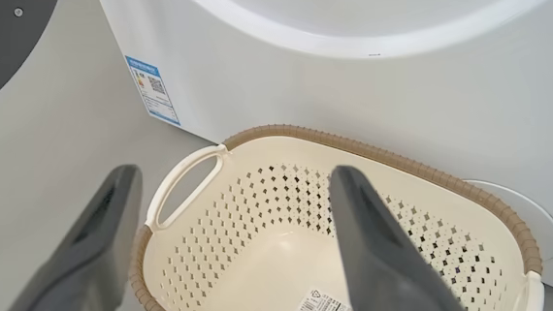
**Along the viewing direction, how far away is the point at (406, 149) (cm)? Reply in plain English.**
The z-distance from the camera to the point at (406, 149) is 45.1 cm.

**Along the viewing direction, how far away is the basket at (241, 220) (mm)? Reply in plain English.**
From the viewpoint of this photo, the basket at (241, 220) is 537 mm away.

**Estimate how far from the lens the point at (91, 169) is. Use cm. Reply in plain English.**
The point at (91, 169) has a depth from the camera of 69.5 cm.

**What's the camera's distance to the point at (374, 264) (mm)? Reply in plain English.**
The z-distance from the camera to the point at (374, 264) is 83 mm.

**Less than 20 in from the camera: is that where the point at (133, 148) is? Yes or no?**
No

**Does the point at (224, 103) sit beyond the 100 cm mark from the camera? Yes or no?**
No

